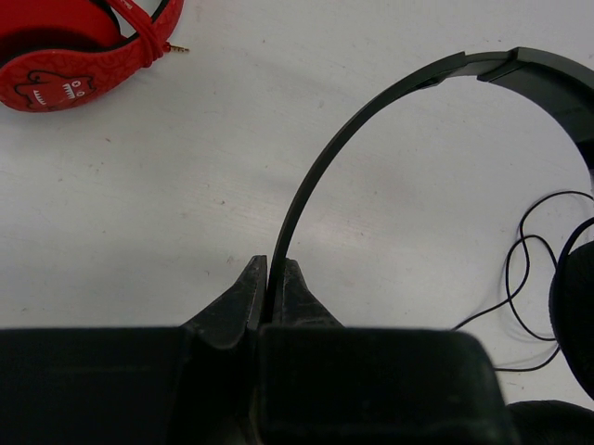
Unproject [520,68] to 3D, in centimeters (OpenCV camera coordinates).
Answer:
(7.6, -5.2, 11.9)

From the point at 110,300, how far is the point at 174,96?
161 mm

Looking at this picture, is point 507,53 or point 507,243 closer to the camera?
point 507,53

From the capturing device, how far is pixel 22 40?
18.8cm

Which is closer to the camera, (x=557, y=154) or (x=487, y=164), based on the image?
(x=487, y=164)

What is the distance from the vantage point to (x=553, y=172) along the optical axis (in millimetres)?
376

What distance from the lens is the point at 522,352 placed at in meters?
0.36

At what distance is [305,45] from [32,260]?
269 millimetres

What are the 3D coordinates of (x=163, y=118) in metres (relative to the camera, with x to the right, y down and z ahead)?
(-0.097, -0.083, 0.278)

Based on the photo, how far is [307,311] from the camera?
0.09 meters

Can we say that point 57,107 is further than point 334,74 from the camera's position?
No

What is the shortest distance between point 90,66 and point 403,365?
243 millimetres

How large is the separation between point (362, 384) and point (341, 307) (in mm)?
287

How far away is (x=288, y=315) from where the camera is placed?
0.09 meters

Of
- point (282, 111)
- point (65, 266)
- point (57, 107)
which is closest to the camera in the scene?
point (57, 107)

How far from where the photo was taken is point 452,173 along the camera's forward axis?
0.34 m

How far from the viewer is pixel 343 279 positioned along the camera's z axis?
1.022 feet

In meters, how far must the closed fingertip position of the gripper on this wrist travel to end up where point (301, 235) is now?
0.15

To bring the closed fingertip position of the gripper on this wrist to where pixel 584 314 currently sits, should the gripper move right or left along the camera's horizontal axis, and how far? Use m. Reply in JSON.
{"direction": "right", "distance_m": 0.116}

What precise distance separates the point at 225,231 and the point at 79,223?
0.10 metres

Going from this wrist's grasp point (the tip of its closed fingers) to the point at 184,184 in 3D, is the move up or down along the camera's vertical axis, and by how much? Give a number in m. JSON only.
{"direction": "up", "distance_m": 0.049}

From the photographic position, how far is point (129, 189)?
27.0 cm

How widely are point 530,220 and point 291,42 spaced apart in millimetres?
291

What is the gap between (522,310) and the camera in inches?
14.17

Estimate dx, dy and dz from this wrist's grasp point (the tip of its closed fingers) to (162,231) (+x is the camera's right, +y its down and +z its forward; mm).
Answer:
(-91, -13, 125)

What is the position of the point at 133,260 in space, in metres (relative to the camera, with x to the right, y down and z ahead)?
(-0.116, 0.026, 0.269)

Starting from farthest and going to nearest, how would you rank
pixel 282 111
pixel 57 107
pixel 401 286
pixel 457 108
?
1. pixel 457 108
2. pixel 401 286
3. pixel 282 111
4. pixel 57 107
